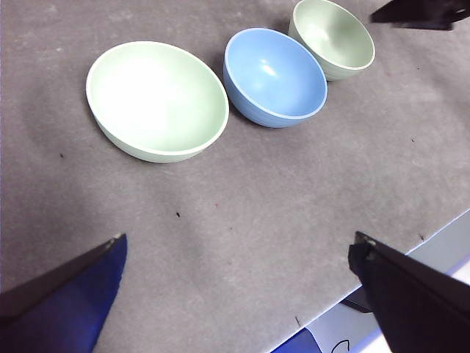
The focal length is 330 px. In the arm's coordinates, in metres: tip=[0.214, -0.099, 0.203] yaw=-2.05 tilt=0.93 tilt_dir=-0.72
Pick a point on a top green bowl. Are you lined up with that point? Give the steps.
Top green bowl: pixel (158, 103)
Where the gripper would land if it went straight down: (172, 315)
Offset right in the picture ~ -0.041 m
Offset up in the picture ~ 0.221 m
Picture right, in the arm's axes = (cos(yaw), sin(yaw)) = (cos(-2.05), sin(-2.05)) = (-0.461, -0.887)
Picture up, in the arm's axes = (-sin(yaw), cos(yaw)) = (0.887, -0.461)
Move = offset right * picture right + offset up * picture up = -0.041 * (-0.461, -0.887) + 0.221 * (0.887, -0.461) = (0.215, -0.066) m
Goal = tip + move = (0.214, -0.099) + (0.215, -0.066) = (0.429, -0.165) m
Distance to move = sqrt(0.215**2 + (-0.066)**2) = 0.225 m
Lined up (within 0.02 m)? 0.225 >= 0.02, so no
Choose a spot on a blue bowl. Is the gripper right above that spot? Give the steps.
Blue bowl: pixel (275, 82)
Where the gripper would land if it went straight down: (172, 315)
Offset right in the picture ~ 0.107 m
Offset up in the picture ~ 0.300 m
Picture right, in the arm's axes = (cos(yaw), sin(yaw)) = (cos(-2.05), sin(-2.05)) = (-0.461, -0.887)
Picture up, in the arm's axes = (-sin(yaw), cos(yaw)) = (0.887, -0.461)
Move = offset right * picture right + offset up * picture up = 0.107 * (-0.461, -0.887) + 0.300 * (0.887, -0.461) = (0.217, -0.233) m
Goal = tip + move = (0.214, -0.099) + (0.217, -0.233) = (0.431, -0.332) m
Distance to move = sqrt(0.217**2 + (-0.233)**2) = 0.318 m
Lined up (within 0.02 m)? 0.318 >= 0.02, so no
